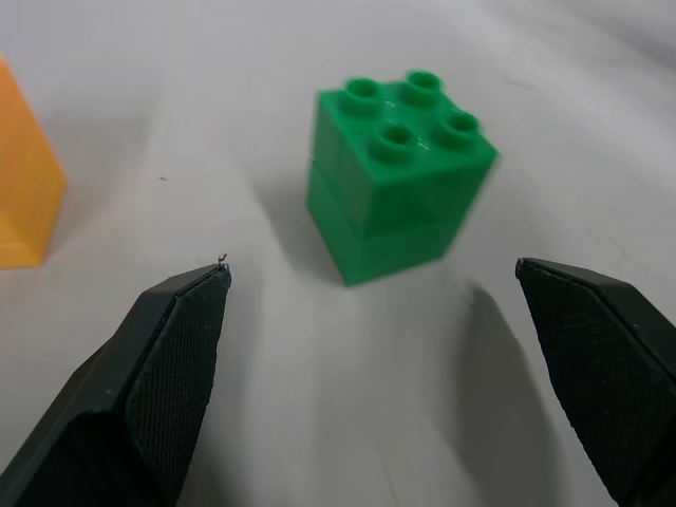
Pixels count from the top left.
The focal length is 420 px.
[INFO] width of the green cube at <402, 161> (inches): 1.8
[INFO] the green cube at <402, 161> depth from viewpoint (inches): 3.3
